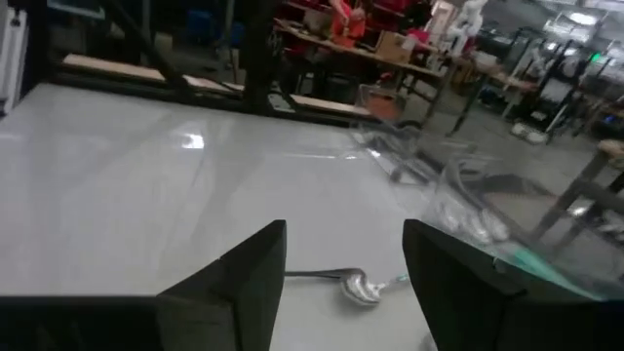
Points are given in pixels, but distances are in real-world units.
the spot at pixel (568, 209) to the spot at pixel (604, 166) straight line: 41 centimeters
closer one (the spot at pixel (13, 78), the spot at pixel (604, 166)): the spot at pixel (13, 78)
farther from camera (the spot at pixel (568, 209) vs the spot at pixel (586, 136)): the spot at pixel (586, 136)
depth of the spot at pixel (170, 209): 35 centimeters
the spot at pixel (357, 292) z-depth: 31 centimeters
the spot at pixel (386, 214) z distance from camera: 48 centimeters
